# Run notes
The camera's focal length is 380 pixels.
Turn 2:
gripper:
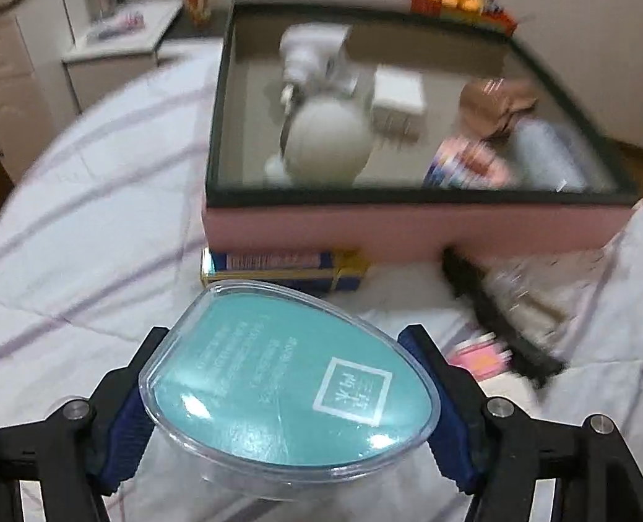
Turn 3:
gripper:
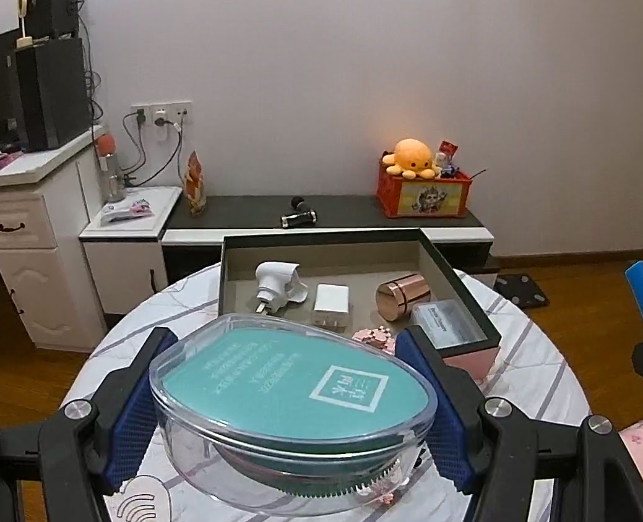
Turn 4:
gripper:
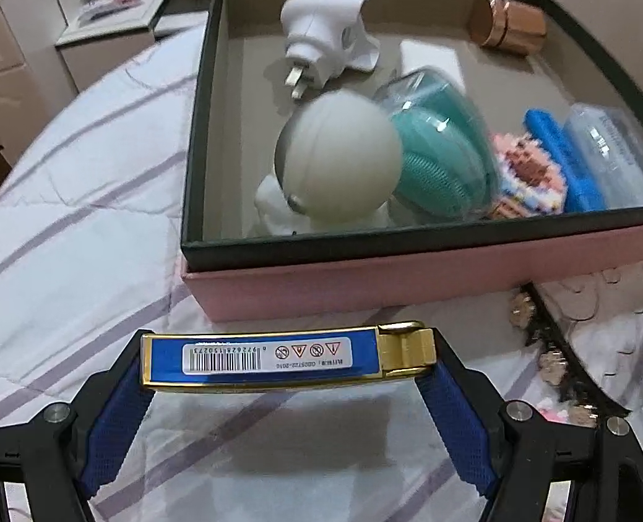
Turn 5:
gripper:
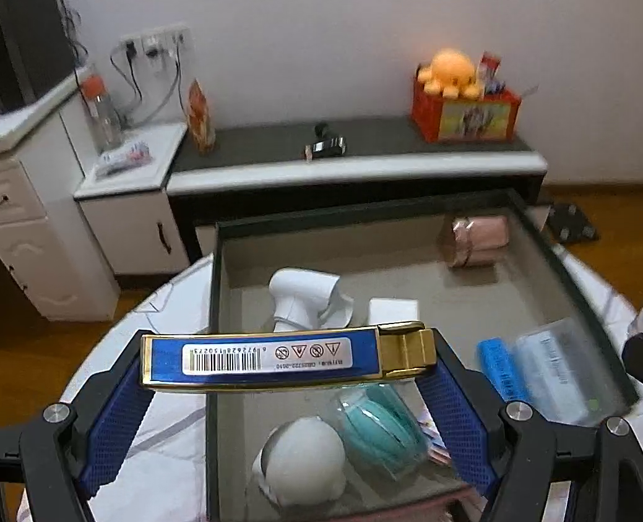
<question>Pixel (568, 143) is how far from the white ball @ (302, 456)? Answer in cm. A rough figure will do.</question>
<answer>178 centimetres.</answer>
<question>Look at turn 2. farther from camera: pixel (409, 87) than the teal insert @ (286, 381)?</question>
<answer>Yep.</answer>
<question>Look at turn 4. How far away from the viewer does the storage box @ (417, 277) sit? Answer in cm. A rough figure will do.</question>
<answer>13 centimetres.</answer>
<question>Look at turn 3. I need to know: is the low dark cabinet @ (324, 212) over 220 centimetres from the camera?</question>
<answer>Nope.</answer>
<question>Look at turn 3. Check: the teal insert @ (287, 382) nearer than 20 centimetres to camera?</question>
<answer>Yep.</answer>
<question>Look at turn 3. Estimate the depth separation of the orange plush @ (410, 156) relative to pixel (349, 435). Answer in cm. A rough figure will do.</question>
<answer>122 centimetres.</answer>
